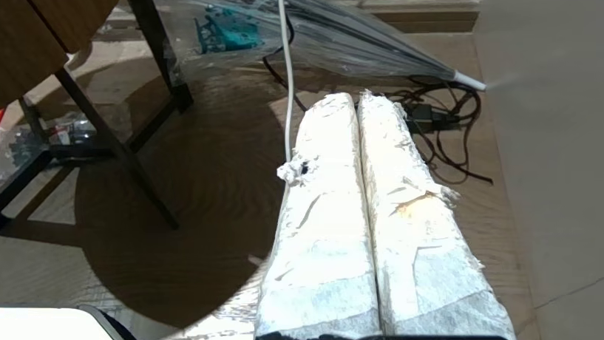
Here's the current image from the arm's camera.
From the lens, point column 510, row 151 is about 73.0 centimetres away.
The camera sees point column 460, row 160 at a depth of 77.9 centimetres.
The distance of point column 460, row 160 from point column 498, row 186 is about 7.1 centimetres.
